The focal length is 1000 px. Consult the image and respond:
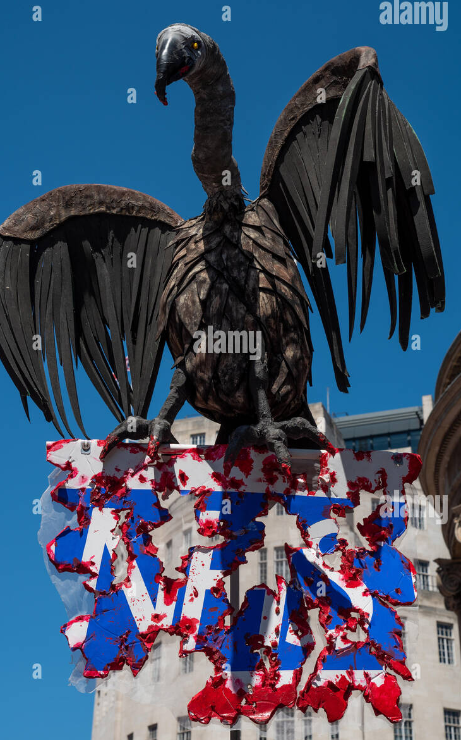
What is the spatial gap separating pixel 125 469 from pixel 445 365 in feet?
54.1

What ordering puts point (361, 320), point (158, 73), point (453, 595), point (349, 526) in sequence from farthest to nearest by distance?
point (349, 526) > point (453, 595) > point (361, 320) > point (158, 73)

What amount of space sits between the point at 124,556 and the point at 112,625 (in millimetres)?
605

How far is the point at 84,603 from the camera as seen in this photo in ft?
22.1

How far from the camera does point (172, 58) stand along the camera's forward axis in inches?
252

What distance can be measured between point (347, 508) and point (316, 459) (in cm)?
40

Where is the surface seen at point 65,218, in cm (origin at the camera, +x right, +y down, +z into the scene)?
(-132, -122, 805)

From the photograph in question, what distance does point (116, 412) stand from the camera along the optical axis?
8.28 meters

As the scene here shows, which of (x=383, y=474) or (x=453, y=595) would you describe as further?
(x=453, y=595)

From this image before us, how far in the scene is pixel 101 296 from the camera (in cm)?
826

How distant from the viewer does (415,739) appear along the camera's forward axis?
51.5 metres

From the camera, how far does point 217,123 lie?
702cm

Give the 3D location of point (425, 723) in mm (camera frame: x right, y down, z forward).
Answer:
(10170, 18413, 52208)

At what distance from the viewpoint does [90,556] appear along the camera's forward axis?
6787mm

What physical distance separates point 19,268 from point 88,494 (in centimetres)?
202

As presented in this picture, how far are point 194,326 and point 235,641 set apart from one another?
2157mm

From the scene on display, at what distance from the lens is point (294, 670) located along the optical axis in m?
6.52

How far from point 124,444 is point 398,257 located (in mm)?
2309

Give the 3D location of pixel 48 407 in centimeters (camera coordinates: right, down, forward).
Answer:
(-146, 30, 799)

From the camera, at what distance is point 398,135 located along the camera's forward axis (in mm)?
7130

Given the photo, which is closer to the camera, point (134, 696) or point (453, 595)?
point (134, 696)

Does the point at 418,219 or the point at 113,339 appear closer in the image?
the point at 418,219

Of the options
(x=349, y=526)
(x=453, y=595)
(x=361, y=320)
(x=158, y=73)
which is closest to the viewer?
(x=158, y=73)
